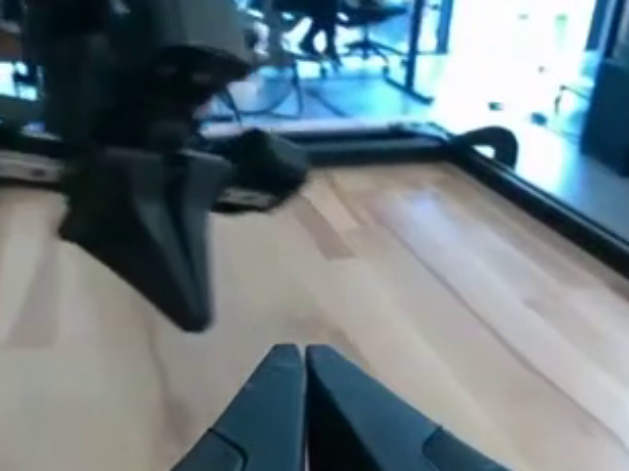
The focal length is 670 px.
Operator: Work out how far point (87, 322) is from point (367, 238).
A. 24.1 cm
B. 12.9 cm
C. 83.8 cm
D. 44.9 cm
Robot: A
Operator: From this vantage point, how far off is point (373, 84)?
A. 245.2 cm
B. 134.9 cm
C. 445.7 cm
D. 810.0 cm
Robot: C
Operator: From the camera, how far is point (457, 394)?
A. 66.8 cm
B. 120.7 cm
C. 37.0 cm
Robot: C
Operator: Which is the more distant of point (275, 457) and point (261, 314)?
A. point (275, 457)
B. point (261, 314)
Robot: B
